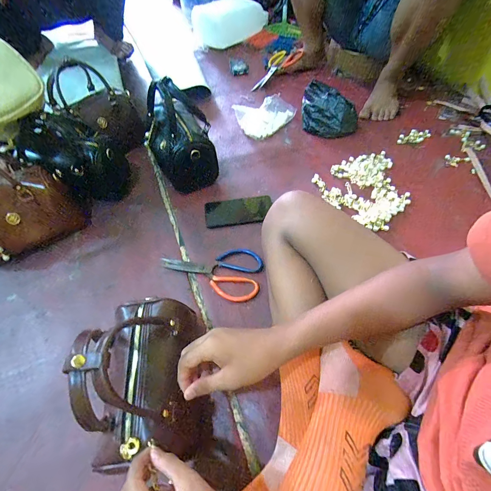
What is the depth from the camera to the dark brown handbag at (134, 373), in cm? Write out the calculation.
Edge pixels: (126, 303), (126, 467)
True size parallel to the image plane ≈ 22.4 cm
Apparent size = 467 - 303 = 164 px
Focal length ≈ 270 px
Distance from the camera = focal length × true size / apparent size = 270 × 22.4 / 164 = 36.9 cm
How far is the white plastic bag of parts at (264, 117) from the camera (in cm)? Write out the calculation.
Edge pixels: (238, 124), (296, 110)
True size parallel to the image plane ≈ 18.5 cm
Apparent size = √((296 - 238)² + (124 - 110)²) = 60 px
Distance from the camera = focal length × true size / apparent size = 270 × 18.5 / 60 = 83.2 cm
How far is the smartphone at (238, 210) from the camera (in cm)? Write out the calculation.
Edge pixels: (204, 213), (271, 205)
True size parallel to the image plane ≈ 16.5 cm
Apparent size = √((271 - 204)² + (213 - 205)²) = 67 px
Distance from the camera = focal length × true size / apparent size = 270 × 16.5 / 67 = 66.5 cm
